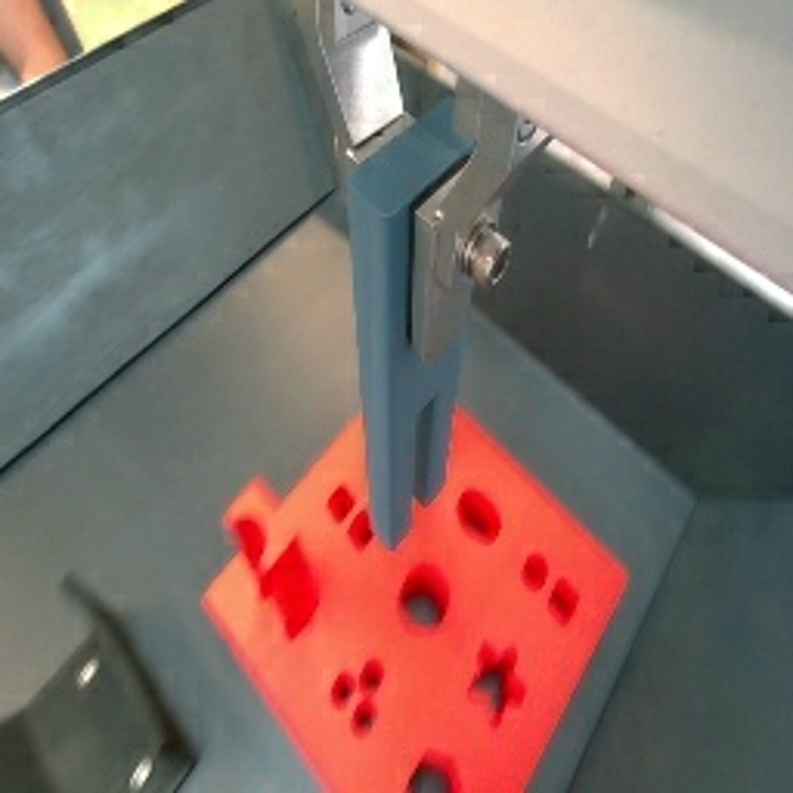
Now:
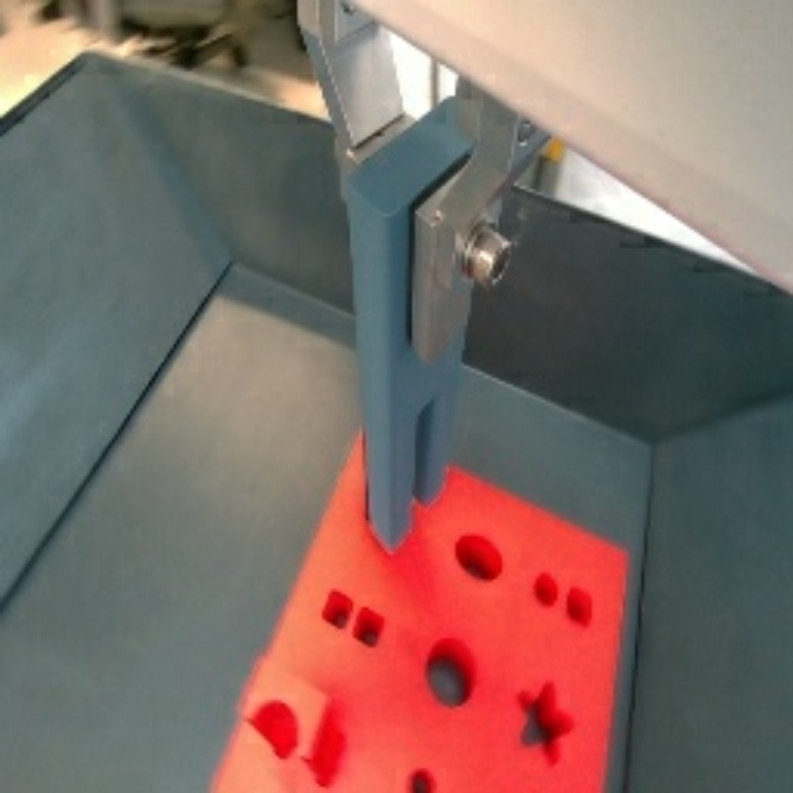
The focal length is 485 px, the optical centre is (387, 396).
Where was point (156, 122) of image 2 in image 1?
[294, 44]
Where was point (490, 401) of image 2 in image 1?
[538, 392]
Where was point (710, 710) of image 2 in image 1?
[672, 756]
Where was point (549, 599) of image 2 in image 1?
[536, 581]
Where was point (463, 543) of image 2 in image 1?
[468, 496]
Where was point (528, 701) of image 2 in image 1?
[489, 659]
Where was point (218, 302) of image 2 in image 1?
[315, 219]
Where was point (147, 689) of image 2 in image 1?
[179, 504]
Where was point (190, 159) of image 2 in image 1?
[316, 85]
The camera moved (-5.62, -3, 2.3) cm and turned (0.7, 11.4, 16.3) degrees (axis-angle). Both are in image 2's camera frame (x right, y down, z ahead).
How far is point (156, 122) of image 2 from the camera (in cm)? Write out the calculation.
Match in image 1: (294, 44)
Lens distortion: small, but non-square pixels can throw off triangulation
Estimated depth ≈ 51.6 cm
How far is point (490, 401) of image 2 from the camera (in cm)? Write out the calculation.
Match in image 1: (538, 392)
Lens distortion: small
Without the rotation = (538, 392) rotated by (-0.7, -11.4, -16.3) degrees = (432, 371)
Parallax in x = 432 - 490 = -58 px
Pixels from centre = 432 - 387 = 45 px
Depth = (focal length * move right - pixels from centre * move ahead) / parallax = (485 * (-5.62) - 45 * 2.3) / (-58) = (-2725.7 - 103.5) / (-58) = -2829.2 / (-58) = 48.8 cm
